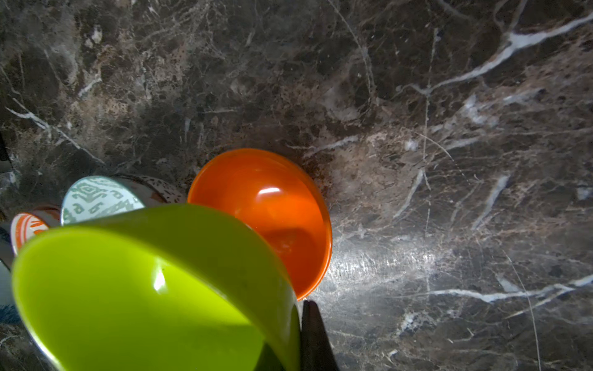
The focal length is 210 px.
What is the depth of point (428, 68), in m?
0.15
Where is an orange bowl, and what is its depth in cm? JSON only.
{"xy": [250, 183], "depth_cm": 17.1}
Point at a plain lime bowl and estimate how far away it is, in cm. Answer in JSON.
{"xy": [140, 300], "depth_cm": 10.9}
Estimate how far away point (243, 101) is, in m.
0.19
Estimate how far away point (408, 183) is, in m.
0.17
